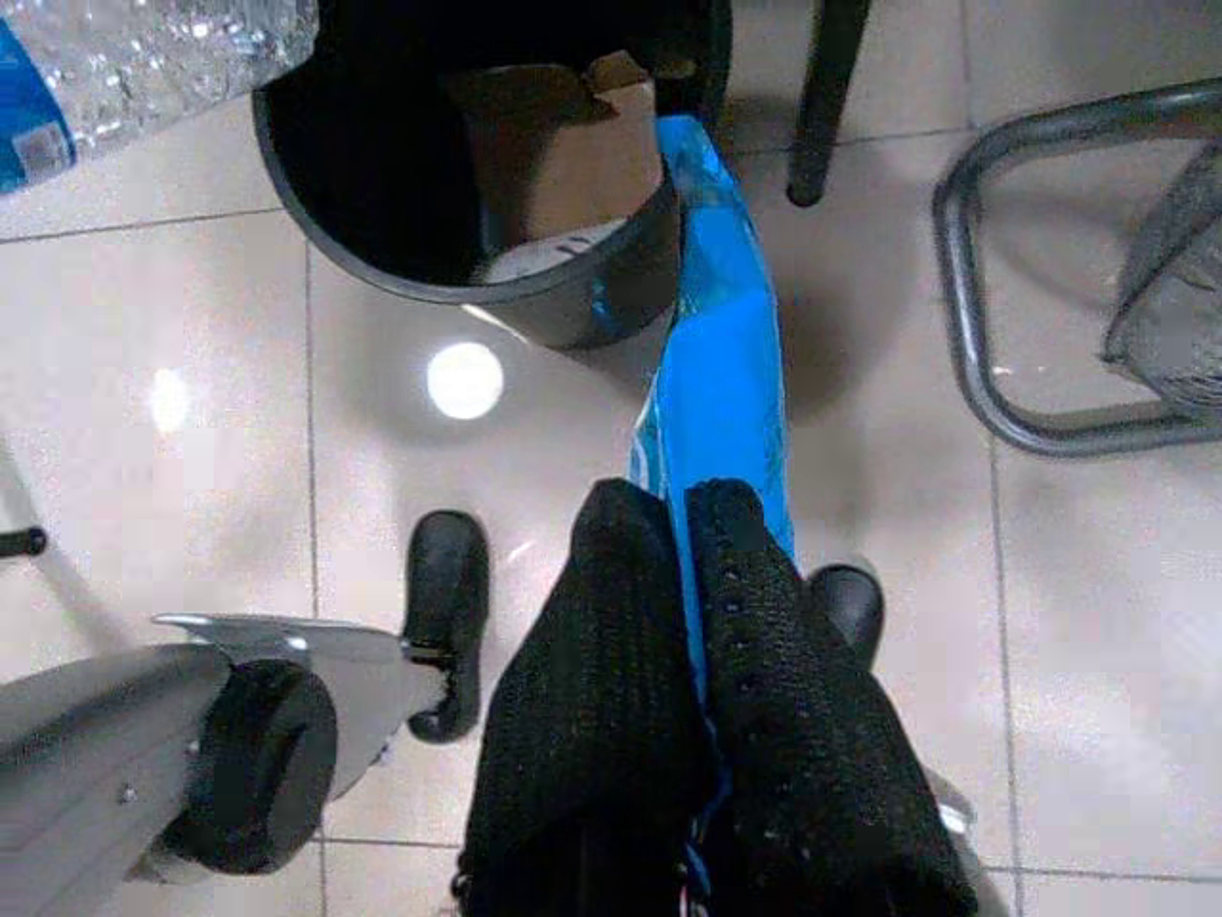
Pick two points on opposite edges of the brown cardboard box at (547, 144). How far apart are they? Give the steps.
True size ≈ 14.4 cm
Edge pixels: (477, 163), (654, 116)
Size in the image = √((654 − 477)² + (163 − 116)²) = 183 px
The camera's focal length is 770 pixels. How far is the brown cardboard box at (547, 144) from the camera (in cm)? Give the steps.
Depth = focal length × true size / size in the image = 770 × 14.4 / 183 = 60.6 cm
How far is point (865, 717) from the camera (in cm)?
6.2
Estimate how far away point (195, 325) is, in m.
0.700
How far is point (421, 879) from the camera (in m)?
0.644
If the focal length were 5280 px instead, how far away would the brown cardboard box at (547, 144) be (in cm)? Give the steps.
Depth = focal length × true size / size in the image = 5280 × 14.4 / 183 = 415.5 cm
